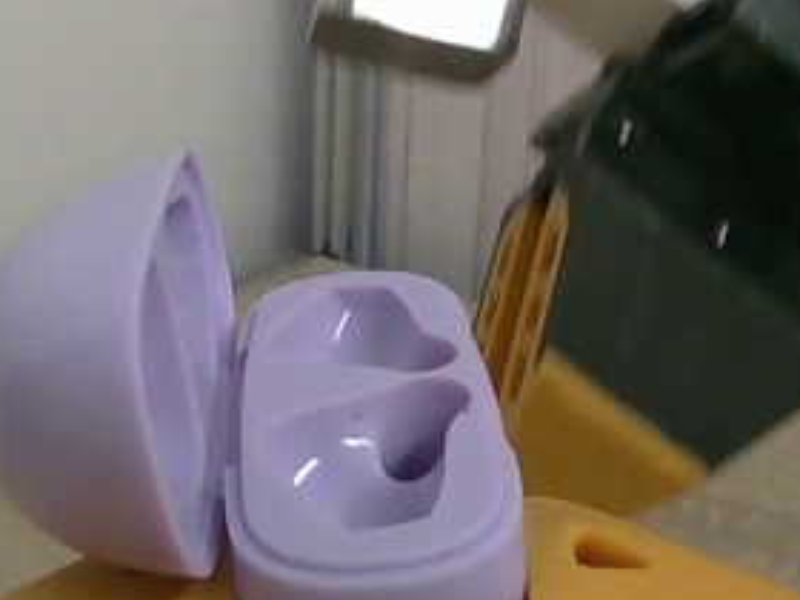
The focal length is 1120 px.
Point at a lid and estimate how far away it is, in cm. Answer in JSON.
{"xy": [95, 327], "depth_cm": 6.8}
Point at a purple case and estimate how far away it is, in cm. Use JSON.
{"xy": [344, 441], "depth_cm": 8.1}
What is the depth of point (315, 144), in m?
0.988
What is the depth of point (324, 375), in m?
0.086
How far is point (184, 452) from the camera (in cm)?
7.6
